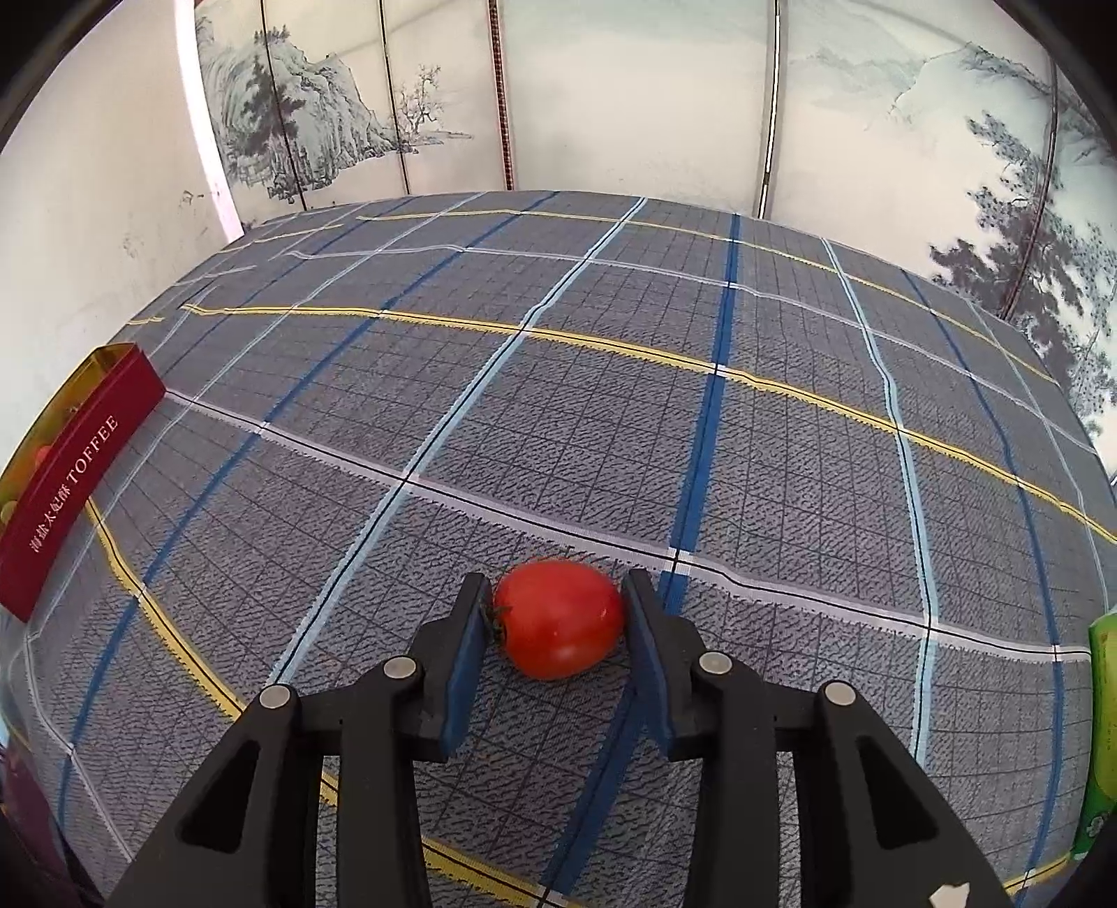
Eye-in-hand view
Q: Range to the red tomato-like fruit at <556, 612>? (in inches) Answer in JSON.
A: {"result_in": 4.0}
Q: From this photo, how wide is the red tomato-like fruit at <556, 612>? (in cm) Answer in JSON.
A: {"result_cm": 3.3}
